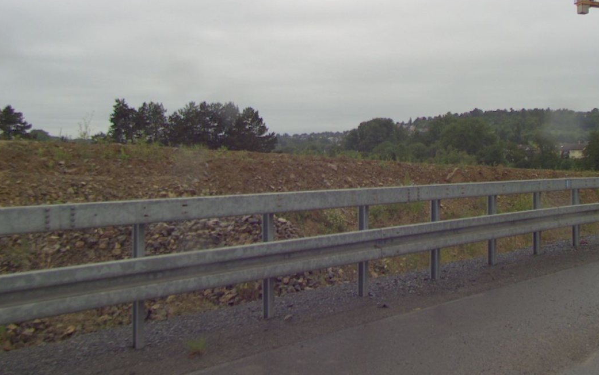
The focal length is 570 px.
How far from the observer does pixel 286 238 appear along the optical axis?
9649mm

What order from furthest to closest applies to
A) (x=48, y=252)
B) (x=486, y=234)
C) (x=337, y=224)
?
1. (x=337, y=224)
2. (x=48, y=252)
3. (x=486, y=234)

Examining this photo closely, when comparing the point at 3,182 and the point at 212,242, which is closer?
the point at 212,242

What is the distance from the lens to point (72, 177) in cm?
1112

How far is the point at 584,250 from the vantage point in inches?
361

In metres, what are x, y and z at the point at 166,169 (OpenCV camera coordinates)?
(-3.02, -0.41, 13.04)

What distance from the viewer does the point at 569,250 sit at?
9041 mm

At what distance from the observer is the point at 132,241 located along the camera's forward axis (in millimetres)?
8787

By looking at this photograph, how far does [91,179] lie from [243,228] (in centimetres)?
385

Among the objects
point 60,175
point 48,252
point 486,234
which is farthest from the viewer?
point 60,175

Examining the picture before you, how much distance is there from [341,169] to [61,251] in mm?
9505

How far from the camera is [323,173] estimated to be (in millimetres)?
15603

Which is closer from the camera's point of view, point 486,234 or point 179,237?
point 486,234

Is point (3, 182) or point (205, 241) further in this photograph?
point (3, 182)

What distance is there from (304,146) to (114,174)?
6.60 m

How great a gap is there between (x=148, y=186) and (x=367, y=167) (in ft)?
25.7

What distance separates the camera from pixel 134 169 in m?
12.5

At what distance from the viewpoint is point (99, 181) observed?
11.4 m

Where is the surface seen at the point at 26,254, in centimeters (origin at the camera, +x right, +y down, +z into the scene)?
(-396, 93, 845)

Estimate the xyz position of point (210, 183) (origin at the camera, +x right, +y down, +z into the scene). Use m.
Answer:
(-2.01, -0.09, 12.95)

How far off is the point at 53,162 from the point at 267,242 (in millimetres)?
5069

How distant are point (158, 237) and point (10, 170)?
12.2 feet

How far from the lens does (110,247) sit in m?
8.68
